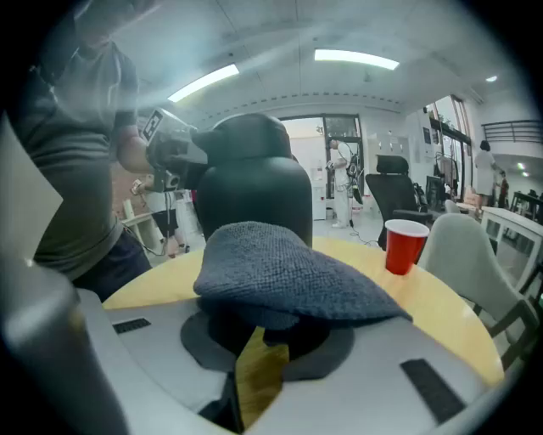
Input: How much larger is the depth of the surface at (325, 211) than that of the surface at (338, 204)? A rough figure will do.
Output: 0.6 m
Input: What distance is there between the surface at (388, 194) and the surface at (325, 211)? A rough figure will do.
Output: 2.0 m
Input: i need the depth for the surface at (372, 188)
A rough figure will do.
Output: 0.9 m
